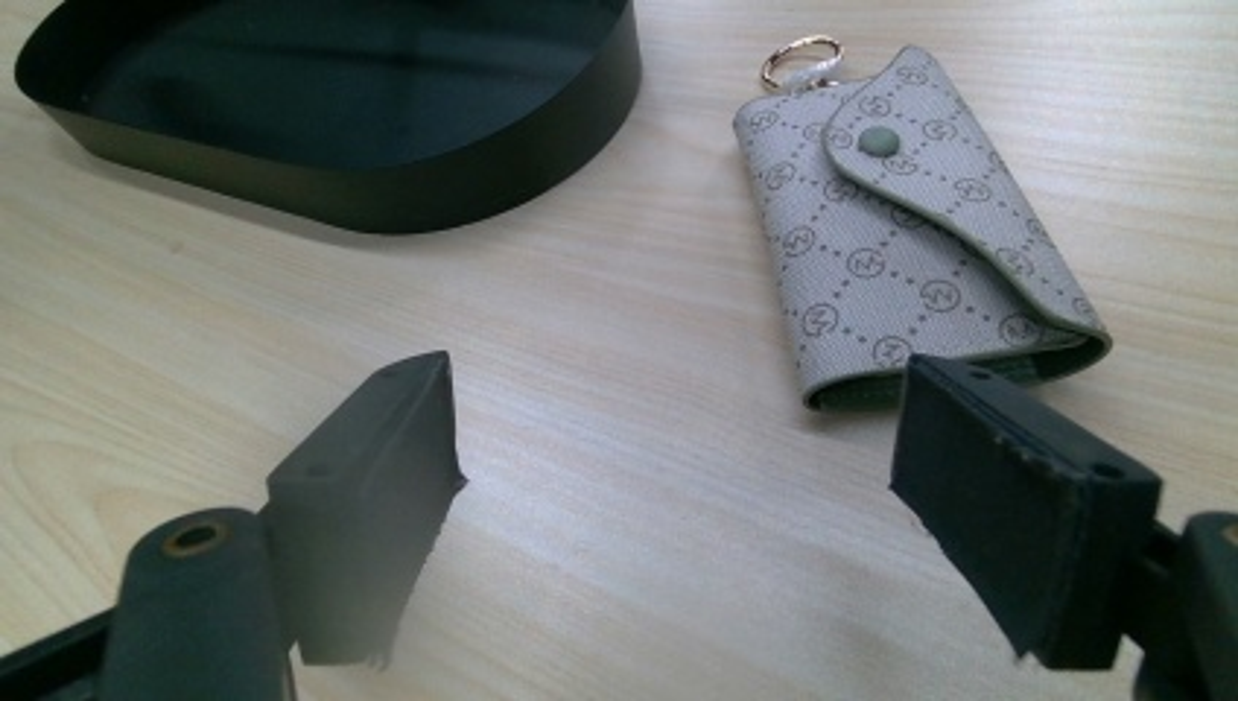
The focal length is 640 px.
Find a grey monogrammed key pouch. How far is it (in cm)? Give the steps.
Position in the image: (918, 258)
Edges: (779, 265), (1025, 202)
Apparent size = √((1025 - 779)² + (265 - 202)²) = 254 px
Actual size ≈ 5.9 cm
Distance = focal length × actual size / apparent size = 640 × 5.9 / 254 = 14.9 cm
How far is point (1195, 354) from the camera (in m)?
0.15
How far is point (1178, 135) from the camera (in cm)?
18.5
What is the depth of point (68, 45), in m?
0.30
